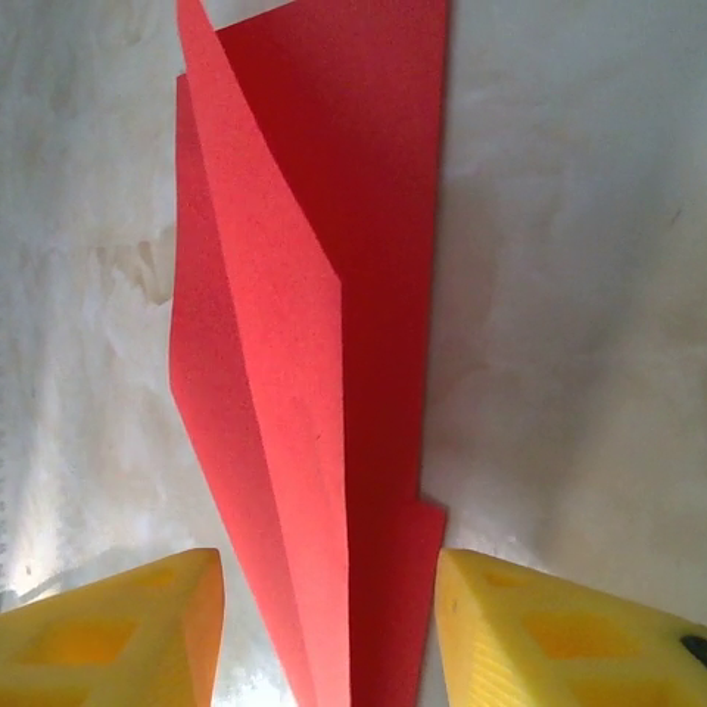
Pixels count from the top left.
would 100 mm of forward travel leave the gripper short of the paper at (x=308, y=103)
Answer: no
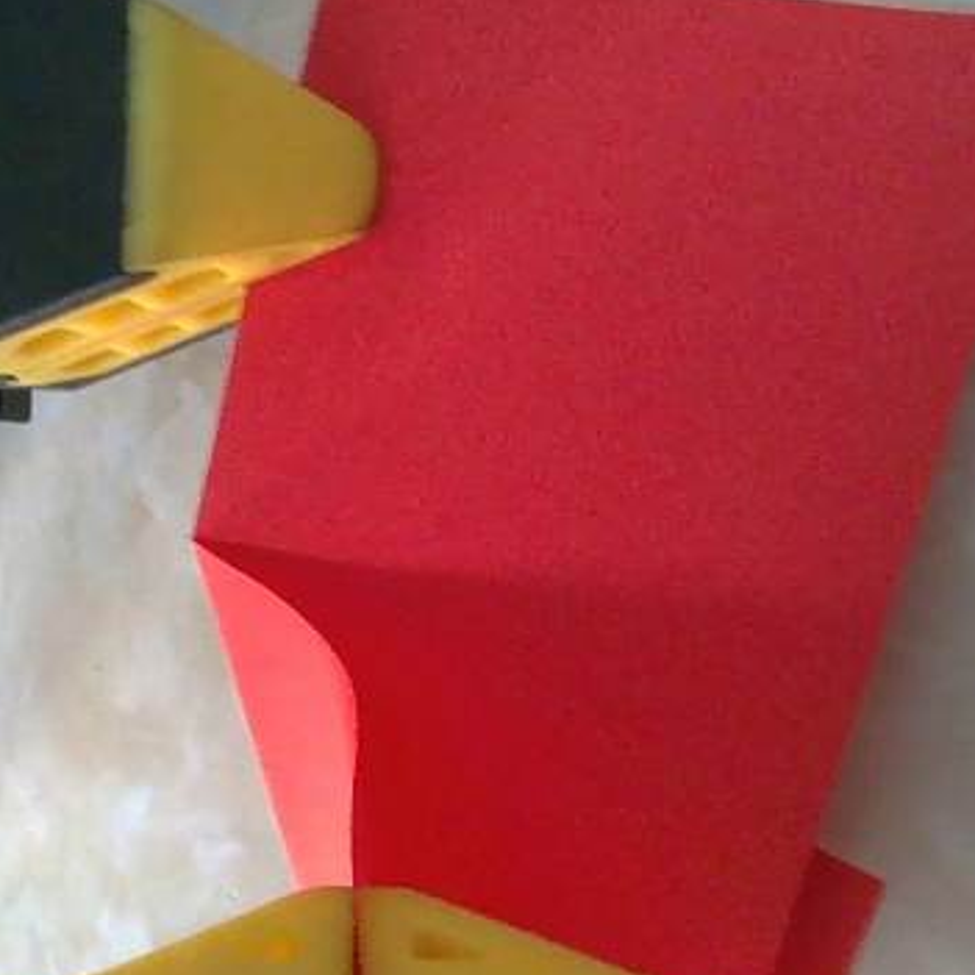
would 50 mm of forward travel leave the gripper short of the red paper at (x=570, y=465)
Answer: yes
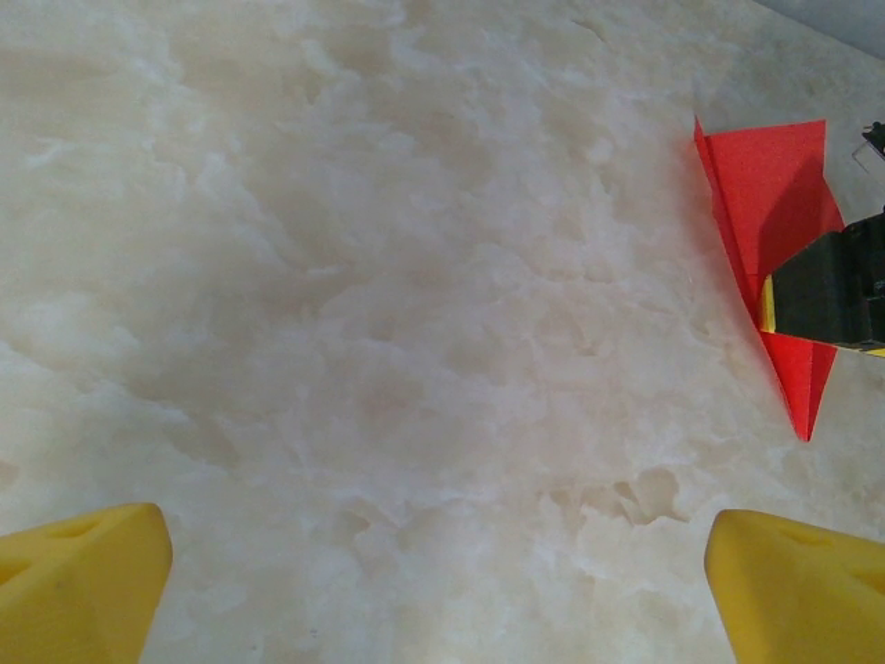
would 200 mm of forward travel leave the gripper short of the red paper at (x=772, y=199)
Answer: yes
